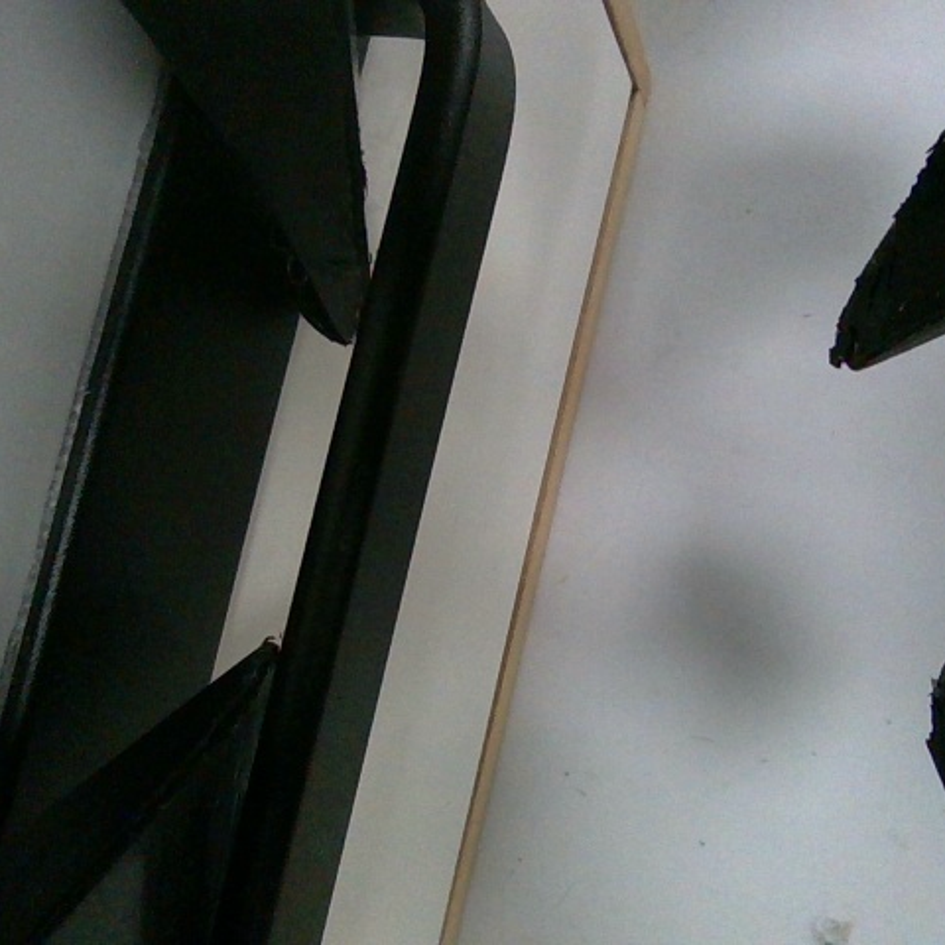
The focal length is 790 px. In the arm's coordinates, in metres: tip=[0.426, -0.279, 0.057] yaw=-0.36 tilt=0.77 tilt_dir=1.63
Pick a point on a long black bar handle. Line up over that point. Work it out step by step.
Long black bar handle: at (386, 453)
Spot straight below the gripper: (729, 631)
Error right in the picture ≈ -0.016 m
Error up in the picture ≈ 0.021 m
Picture right, in the arm's axes = (cos(yaw), sin(yaw)) = (cos(-0.36), sin(-0.36)) = (0.936, -0.352)
Picture up, in the arm's axes = (-sin(yaw), cos(yaw)) = (0.352, 0.936)
Move = error right × picture right + error up × picture up = -0.016 × (0.936, -0.352) + 0.021 × (0.352, 0.936) = (-0.008, 0.025) m
Target = tip + move = (0.426, -0.279) + (-0.008, 0.025) = (0.418, -0.254) m
Length of the move = √((-0.008)² + 0.025²) = 0.026 m
Lined up to begin with (within 0.02 m)? 0.026 ≥ 0.02, so no
